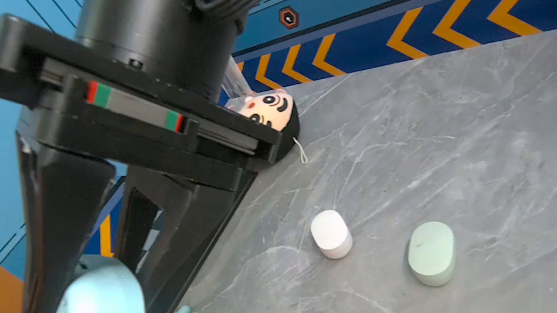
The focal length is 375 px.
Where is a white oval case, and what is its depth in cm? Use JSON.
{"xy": [331, 233], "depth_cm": 44.0}
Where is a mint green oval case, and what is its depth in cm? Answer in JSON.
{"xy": [430, 253], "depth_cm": 36.0}
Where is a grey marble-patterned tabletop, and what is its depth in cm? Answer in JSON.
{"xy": [496, 179], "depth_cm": 40.7}
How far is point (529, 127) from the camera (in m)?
0.428
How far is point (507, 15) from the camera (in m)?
0.585
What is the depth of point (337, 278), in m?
0.427
